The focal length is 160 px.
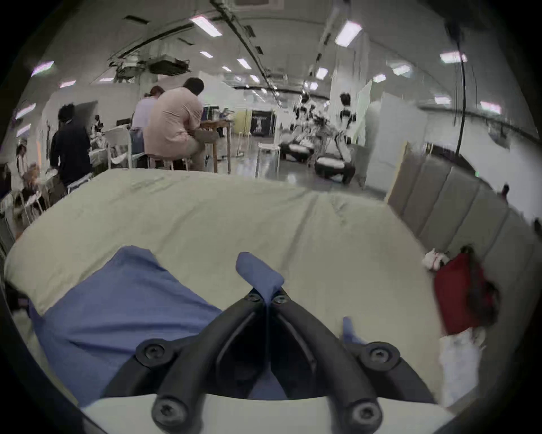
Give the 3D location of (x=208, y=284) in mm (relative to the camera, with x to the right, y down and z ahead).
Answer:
(-124, 132, 286)

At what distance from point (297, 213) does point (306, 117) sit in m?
3.077

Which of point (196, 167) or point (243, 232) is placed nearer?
point (243, 232)

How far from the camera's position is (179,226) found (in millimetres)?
412

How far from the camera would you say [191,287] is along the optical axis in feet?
0.887

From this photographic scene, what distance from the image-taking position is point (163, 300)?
0.225 metres

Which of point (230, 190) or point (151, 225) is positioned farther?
point (230, 190)

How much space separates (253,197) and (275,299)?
559 mm

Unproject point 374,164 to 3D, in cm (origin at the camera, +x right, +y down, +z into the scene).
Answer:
(178.9, -90.8, 230.0)

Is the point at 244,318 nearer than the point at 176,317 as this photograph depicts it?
Yes

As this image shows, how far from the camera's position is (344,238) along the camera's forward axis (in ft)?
1.610

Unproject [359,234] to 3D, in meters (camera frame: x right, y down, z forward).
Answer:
(0.319, 0.062, 0.522)

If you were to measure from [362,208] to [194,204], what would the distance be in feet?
2.472

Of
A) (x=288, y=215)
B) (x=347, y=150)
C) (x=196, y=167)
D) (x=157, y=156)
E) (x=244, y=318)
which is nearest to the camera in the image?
(x=244, y=318)

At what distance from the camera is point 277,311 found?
77mm

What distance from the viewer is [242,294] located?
0.928 feet

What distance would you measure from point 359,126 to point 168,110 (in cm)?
253.0

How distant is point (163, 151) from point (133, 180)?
0.561 metres

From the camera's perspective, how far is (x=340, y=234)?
0.505 meters

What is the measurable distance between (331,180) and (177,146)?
7.577ft

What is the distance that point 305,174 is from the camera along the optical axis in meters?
2.793

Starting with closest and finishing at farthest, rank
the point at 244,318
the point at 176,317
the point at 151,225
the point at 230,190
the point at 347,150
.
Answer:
the point at 244,318, the point at 176,317, the point at 151,225, the point at 230,190, the point at 347,150

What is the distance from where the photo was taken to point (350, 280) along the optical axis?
0.343 m
